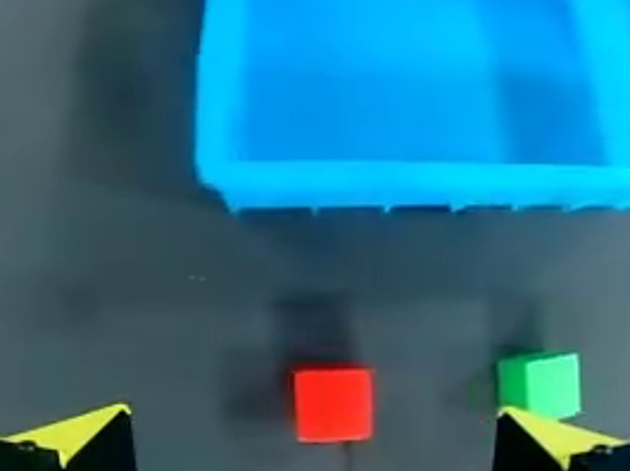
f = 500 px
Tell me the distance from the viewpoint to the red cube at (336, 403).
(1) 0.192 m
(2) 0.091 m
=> 1
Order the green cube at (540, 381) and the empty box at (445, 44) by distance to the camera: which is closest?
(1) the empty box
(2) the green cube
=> 2
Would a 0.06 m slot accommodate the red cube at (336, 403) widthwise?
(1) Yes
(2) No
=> 1
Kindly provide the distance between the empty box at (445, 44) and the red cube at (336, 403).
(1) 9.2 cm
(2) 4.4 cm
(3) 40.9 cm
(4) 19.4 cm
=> 4
